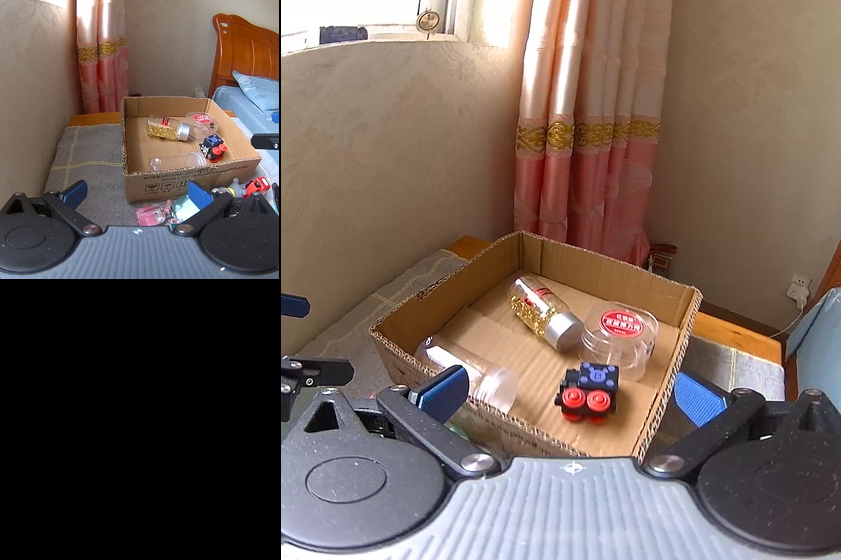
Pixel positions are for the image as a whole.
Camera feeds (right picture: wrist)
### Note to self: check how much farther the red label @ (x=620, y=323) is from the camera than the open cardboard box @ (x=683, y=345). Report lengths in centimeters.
4.3 centimeters.

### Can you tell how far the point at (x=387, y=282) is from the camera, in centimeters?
45.6 centimeters.

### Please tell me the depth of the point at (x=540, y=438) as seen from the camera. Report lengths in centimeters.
19.0 centimeters.

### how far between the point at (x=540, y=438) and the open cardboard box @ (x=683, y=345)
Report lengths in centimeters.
15.9 centimeters.

